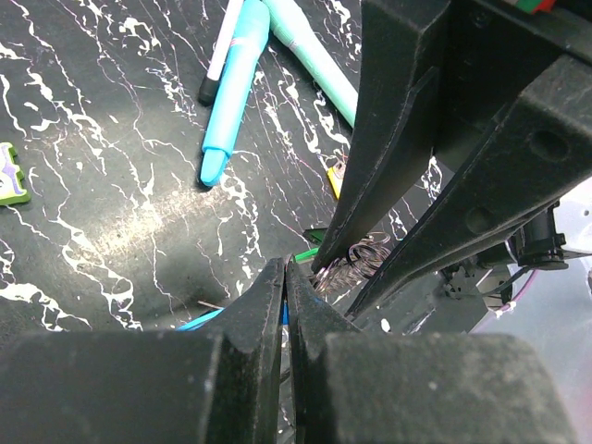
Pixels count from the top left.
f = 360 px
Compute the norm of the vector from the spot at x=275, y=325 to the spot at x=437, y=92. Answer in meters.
Roughly 0.091 m in a straight line.
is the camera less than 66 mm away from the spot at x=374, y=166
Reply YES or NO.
NO
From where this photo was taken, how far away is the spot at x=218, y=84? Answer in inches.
The spot at x=218, y=84 sits about 15.9 in away.
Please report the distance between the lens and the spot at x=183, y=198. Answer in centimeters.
About 37.8 cm.
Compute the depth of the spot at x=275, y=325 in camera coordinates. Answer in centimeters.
Around 8.5 cm.
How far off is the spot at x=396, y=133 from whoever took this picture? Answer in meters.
I'd say 0.115 m.
